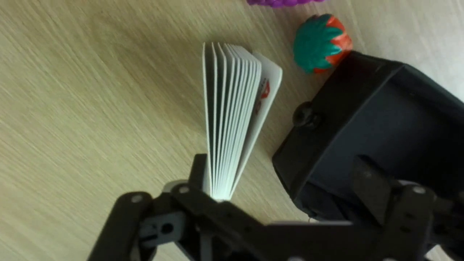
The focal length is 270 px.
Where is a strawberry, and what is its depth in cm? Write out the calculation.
Location: (322, 44)
Edges: (306, 19), (331, 66)
Span in pixels = sqrt((331 - 306)^2 + (66 - 19)^2) = 53 px
True span ≈ 4.2 cm
Depth = focal length * true span / span in pixels = 270 * 4.2 / 53 = 21.4 cm
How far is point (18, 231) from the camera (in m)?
0.30
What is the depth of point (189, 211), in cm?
10.2
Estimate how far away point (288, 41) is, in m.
0.24
